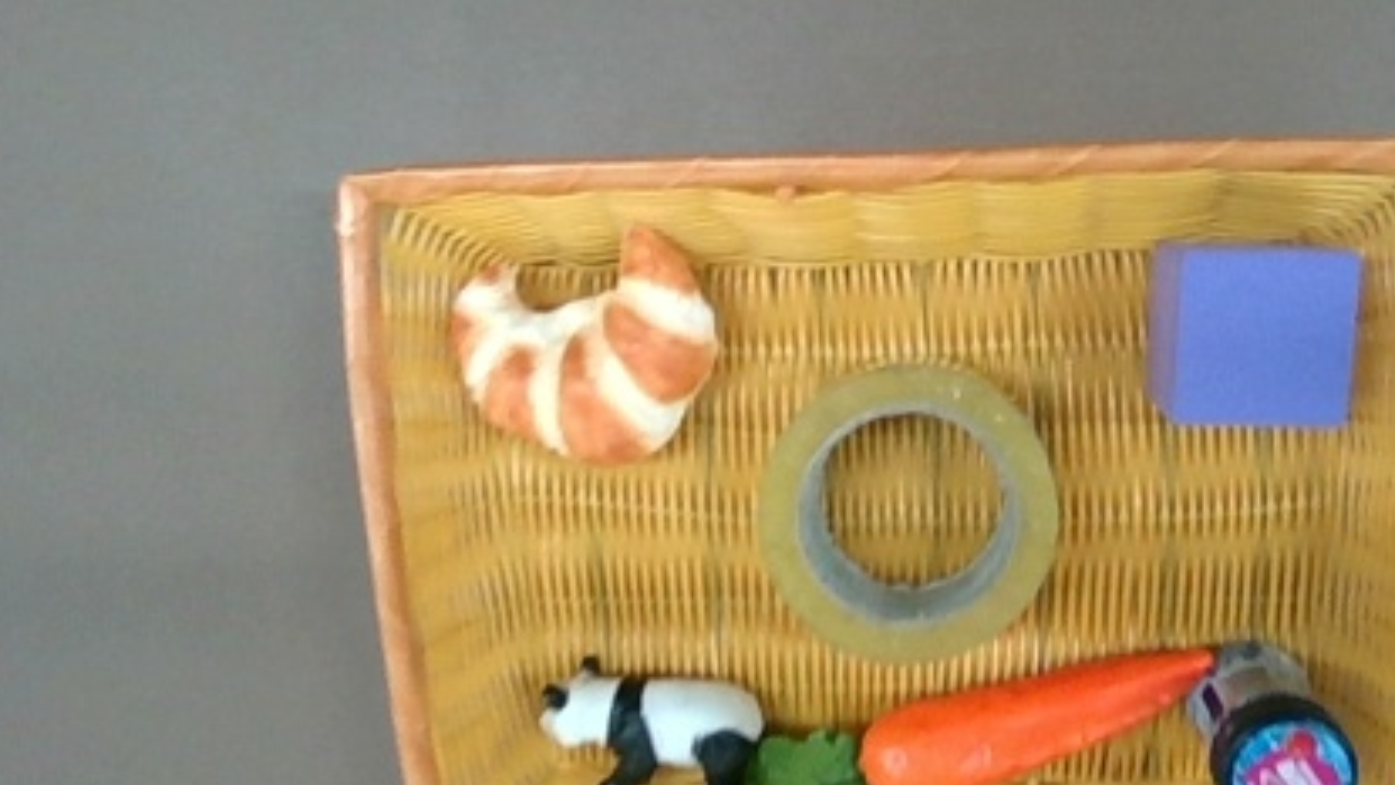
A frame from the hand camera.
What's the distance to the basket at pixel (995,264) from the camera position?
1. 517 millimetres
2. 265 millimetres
1
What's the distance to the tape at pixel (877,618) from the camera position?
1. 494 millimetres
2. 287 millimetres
1
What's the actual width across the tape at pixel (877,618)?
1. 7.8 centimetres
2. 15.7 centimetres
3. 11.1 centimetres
3
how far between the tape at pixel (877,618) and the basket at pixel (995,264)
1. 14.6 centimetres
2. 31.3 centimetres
1
